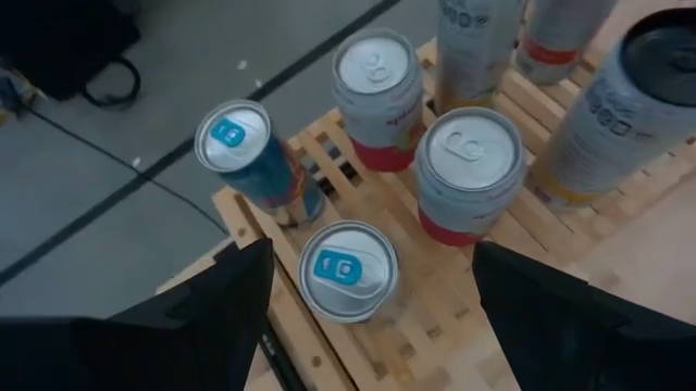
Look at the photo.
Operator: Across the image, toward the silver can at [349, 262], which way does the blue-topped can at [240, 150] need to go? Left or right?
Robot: right
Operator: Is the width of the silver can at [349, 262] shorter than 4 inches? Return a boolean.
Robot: true
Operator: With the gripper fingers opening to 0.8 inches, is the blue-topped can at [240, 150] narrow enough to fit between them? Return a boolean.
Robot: false
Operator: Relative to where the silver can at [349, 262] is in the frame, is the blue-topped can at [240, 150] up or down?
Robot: up
